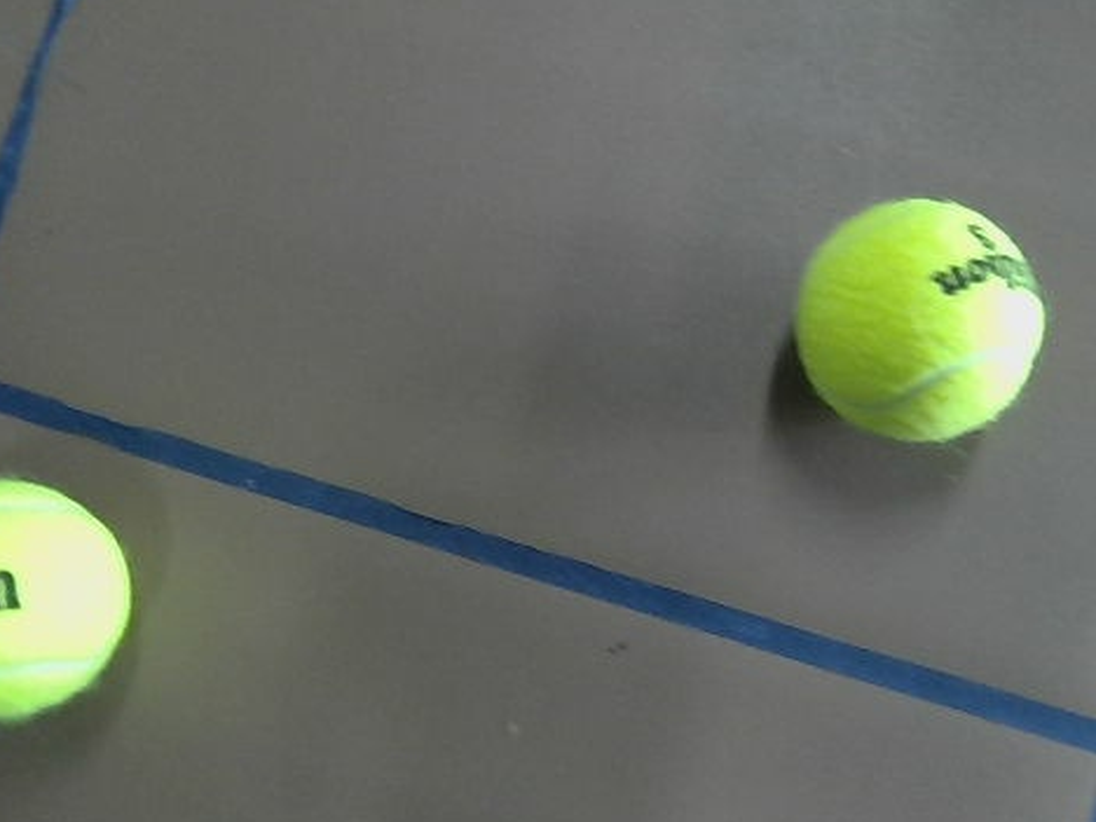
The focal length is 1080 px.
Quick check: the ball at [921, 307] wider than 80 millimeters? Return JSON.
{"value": false}
